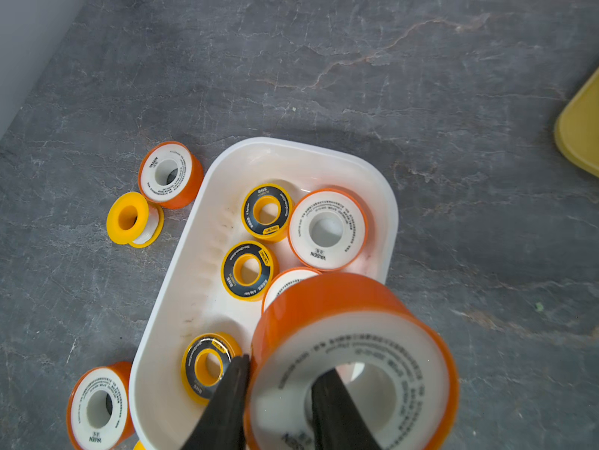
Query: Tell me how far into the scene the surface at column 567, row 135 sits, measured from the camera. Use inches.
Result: About 9.2 in
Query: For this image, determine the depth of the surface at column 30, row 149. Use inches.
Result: About 14.1 in
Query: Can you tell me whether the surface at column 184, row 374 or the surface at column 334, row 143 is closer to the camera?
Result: The surface at column 184, row 374
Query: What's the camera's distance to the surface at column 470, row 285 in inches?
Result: About 9.0 in
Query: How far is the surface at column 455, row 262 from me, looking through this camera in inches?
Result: About 9.2 in
